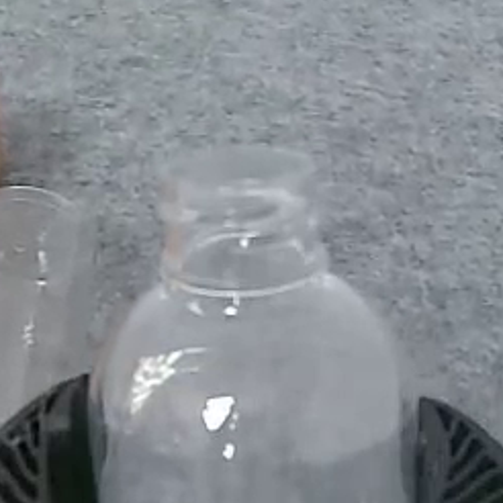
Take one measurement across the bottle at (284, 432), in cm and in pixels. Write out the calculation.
Actual size ≈ 4.2 cm
Edge pixels: (101, 436), (406, 430)
Size in the image = √((406 − 101)² + (436 − 430)²) = 305 px
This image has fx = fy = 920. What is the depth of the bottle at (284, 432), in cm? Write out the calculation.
Depth = focal length × actual size ÷ size in the image = 920 × 4.2 ÷ 305 = 12.7 cm
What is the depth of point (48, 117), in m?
0.364
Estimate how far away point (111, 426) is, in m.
0.125
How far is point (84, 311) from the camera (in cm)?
29.1
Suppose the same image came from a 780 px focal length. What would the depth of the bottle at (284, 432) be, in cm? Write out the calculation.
Depth = focal length × actual size ÷ size in the image = 780 × 4.2 ÷ 305 = 10.7 cm
